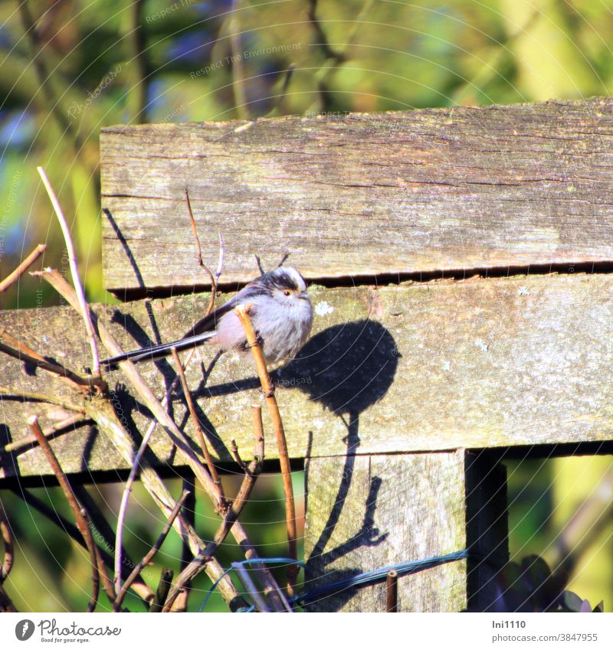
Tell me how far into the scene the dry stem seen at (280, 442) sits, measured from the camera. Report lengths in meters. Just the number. 0.602
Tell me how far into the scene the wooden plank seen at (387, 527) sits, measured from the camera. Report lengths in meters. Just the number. 0.603
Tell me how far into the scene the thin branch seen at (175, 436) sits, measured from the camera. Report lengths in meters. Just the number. 0.629
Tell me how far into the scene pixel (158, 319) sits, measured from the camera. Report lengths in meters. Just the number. 0.660
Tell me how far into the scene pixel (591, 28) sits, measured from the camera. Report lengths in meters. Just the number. 0.770
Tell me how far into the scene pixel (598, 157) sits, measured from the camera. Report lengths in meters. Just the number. 0.655
